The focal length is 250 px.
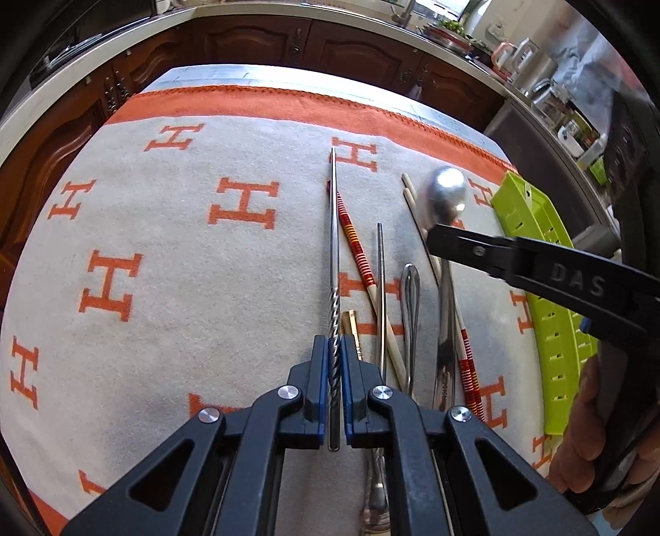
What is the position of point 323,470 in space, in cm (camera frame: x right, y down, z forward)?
(-0.3, 10.0, 10.6)

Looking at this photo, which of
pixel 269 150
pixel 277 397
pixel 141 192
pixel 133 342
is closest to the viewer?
pixel 277 397

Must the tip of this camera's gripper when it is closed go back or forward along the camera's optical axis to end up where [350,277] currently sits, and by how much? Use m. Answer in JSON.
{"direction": "forward", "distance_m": 0.029}

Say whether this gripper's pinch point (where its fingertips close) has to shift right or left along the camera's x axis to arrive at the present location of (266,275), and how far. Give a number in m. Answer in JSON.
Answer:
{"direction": "left", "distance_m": 0.036}

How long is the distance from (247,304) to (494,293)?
20.0 centimetres

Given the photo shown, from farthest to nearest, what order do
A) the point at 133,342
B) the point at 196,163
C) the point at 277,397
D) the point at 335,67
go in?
1. the point at 335,67
2. the point at 196,163
3. the point at 133,342
4. the point at 277,397

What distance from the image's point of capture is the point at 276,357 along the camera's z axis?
0.420 feet

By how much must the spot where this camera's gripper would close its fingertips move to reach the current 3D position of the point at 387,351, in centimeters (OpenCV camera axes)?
(3.6, 0.9, 1.5)

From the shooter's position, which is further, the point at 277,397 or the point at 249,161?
the point at 249,161

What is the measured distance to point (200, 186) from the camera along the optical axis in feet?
0.53

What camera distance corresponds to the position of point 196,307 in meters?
0.13

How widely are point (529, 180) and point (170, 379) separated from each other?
3.099 ft

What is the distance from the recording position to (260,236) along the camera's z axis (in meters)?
0.16

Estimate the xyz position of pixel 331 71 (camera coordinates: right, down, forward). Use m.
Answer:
(0.010, -0.656, 0.597)

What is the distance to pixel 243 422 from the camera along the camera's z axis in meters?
0.07

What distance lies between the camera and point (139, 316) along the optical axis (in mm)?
114

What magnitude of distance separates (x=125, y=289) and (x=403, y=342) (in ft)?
0.57

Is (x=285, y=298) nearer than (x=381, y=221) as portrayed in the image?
Yes

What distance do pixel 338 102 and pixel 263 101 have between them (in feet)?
0.31

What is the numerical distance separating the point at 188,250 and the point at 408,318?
0.477 ft

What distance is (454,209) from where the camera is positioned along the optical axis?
5.88 inches

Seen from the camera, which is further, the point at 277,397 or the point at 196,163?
the point at 196,163

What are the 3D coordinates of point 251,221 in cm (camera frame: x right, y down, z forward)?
(-5.1, -3.8, 15.9)

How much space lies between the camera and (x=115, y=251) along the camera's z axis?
124 millimetres

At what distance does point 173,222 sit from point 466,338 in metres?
0.22

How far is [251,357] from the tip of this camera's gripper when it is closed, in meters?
0.04

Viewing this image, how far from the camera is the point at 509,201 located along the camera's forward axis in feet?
0.74
